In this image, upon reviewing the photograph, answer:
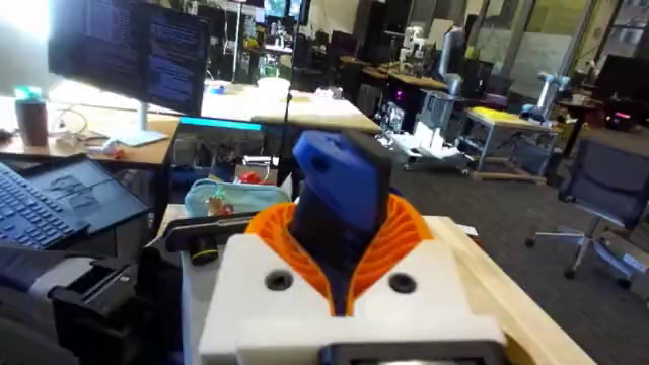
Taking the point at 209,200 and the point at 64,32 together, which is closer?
the point at 209,200

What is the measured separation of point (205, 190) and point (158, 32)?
875 mm

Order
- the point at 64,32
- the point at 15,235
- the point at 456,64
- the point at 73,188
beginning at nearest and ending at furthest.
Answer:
the point at 15,235 → the point at 73,188 → the point at 64,32 → the point at 456,64

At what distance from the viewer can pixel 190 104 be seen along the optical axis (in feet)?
4.893

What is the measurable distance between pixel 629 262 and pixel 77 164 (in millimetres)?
3188

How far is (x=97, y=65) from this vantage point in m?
1.484

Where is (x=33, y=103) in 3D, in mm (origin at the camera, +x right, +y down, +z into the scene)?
(-1071, -267, 1344)

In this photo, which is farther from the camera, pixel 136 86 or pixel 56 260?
pixel 136 86

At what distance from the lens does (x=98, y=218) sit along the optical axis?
31.98 inches

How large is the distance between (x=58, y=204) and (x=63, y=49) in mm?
1009

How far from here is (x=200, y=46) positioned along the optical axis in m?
1.406

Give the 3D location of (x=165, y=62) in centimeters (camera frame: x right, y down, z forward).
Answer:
(-63.4, -44.8, 144.1)

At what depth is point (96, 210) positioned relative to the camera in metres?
0.836

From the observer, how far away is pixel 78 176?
3.117 feet

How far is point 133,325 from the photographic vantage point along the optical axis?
327 mm

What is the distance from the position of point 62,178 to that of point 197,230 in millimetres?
883

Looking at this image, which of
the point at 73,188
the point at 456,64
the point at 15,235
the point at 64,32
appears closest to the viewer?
the point at 15,235

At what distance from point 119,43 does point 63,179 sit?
2.472ft

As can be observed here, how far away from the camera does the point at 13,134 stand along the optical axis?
1438 millimetres

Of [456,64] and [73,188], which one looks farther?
[456,64]

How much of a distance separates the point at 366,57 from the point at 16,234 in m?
5.266

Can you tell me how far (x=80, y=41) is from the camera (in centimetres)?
146.0

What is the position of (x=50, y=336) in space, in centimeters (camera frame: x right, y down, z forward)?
(-26.3, 15.0, 35.0)
